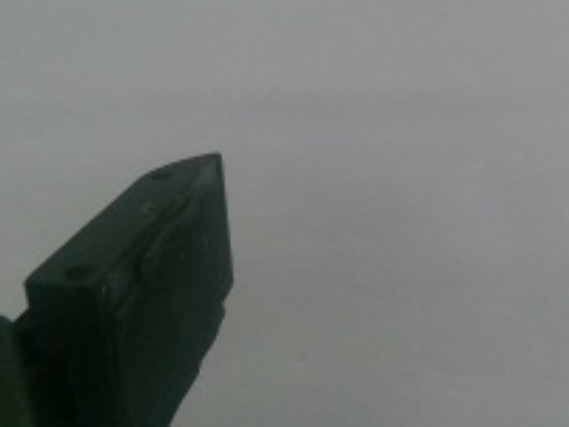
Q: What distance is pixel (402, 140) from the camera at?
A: 18.0 centimeters
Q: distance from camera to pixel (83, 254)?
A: 7.3 centimeters
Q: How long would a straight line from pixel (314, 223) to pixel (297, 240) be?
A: 0.7 centimeters
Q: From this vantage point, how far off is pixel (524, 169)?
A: 17.3 centimeters
